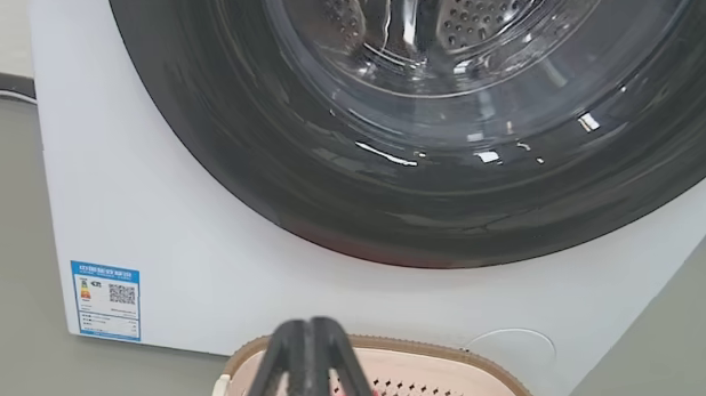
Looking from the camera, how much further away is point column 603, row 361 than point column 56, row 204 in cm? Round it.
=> 28
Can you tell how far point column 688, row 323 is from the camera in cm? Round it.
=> 89
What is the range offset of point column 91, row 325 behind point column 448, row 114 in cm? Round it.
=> 13
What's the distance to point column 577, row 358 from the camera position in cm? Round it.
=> 65
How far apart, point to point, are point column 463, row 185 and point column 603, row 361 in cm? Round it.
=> 48
